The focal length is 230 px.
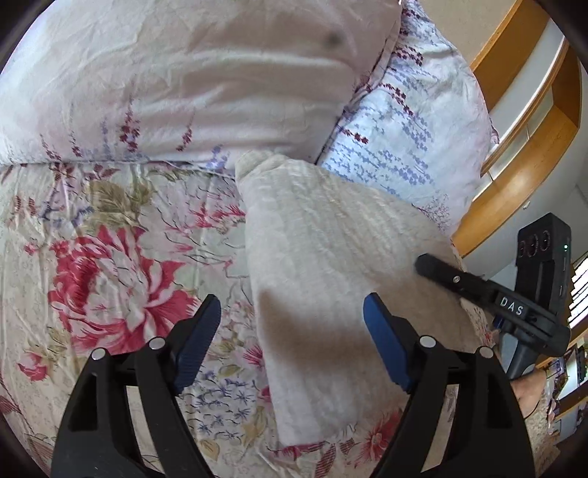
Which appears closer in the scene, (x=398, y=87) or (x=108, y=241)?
(x=108, y=241)

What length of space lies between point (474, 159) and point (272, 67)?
0.406 m

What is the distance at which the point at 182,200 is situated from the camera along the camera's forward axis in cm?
19.7

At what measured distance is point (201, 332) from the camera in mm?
84

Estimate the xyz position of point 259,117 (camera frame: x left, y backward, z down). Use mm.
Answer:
(32, -192, -118)

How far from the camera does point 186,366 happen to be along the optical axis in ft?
0.216

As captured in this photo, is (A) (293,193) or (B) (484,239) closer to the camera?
(A) (293,193)

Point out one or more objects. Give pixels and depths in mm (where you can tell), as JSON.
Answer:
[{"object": "floral bedsheet", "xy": [110, 257], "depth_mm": 132}, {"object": "garment", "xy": [331, 257]}, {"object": "pillows", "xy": [184, 92], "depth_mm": 138}]

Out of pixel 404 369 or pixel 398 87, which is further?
pixel 398 87

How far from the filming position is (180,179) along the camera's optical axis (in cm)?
21.2

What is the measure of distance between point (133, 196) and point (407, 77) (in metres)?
0.360

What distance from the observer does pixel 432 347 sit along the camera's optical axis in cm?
6.6

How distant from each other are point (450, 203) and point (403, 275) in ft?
0.918

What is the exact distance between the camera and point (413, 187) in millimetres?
296

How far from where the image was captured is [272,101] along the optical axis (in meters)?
0.185

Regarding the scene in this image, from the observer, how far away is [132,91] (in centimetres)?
11.3

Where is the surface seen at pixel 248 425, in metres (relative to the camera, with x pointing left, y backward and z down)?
(0.028, -0.107, 0.119)

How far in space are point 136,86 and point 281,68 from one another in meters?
0.126
